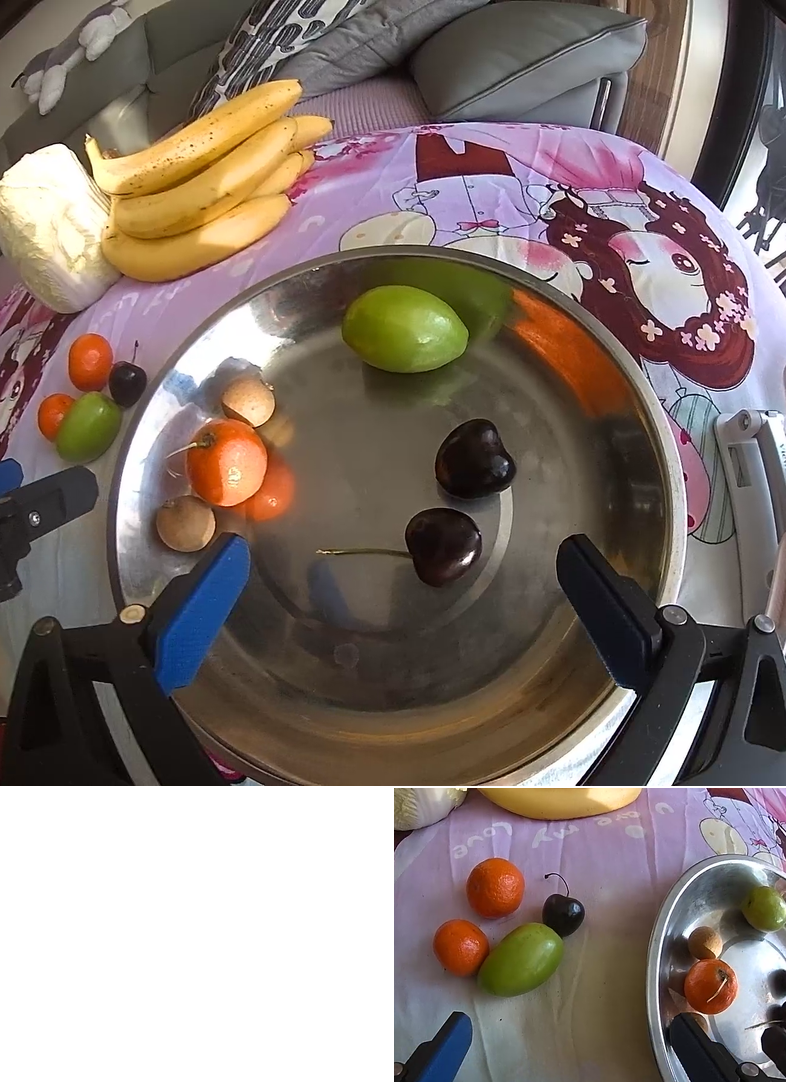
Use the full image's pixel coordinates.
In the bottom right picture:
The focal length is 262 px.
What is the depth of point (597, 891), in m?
0.19
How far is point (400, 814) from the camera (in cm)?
16.8
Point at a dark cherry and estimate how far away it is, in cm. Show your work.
Location: (563, 913)
Edge pixels: (542, 916), (569, 896)
Size in the image = √((569 - 542)² + (916 - 896)²) = 34 px
True size ≈ 2.2 cm
Distance = focal length · true size / size in the image = 262 · 2.2 / 34 = 17.0 cm
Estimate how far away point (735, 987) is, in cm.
14.1
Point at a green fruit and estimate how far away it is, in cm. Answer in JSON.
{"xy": [520, 964], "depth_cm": 14.2}
